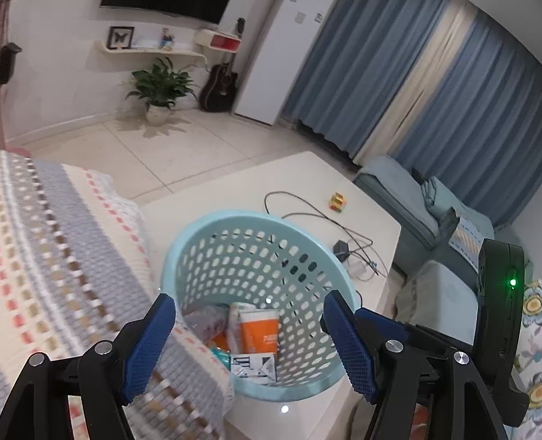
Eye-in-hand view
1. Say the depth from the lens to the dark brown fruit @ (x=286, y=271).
Dark brown fruit not visible.
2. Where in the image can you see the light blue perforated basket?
(x=209, y=227)
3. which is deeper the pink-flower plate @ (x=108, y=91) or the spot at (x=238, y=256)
No pink-flower plate in view.
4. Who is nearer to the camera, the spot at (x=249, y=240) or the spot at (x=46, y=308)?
The spot at (x=46, y=308).
